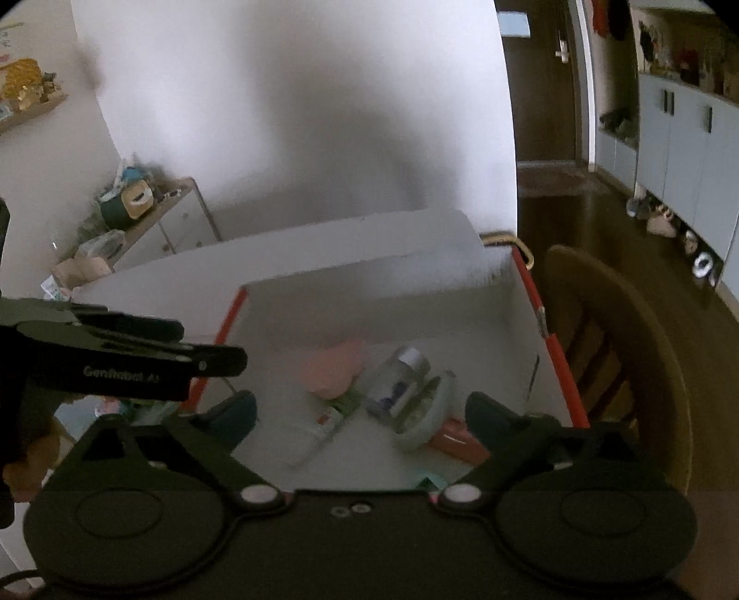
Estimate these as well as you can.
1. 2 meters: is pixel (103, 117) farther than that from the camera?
No
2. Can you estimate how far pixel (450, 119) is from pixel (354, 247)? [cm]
80.2 centimeters
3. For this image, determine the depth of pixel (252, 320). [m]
0.352 meters
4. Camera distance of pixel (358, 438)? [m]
0.300 meters
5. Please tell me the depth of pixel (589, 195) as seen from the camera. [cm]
196.0 centimeters
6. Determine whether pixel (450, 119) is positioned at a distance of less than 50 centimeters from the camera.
No
